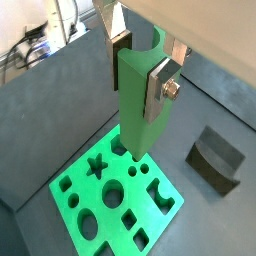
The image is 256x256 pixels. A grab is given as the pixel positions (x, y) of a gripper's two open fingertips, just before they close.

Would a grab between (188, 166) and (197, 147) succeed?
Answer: No

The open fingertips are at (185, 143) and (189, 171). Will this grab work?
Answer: No

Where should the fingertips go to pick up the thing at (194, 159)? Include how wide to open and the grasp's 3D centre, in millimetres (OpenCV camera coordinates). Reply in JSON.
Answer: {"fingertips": [[211, 188], [218, 167]], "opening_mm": 56, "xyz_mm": [236, 95, 407]}

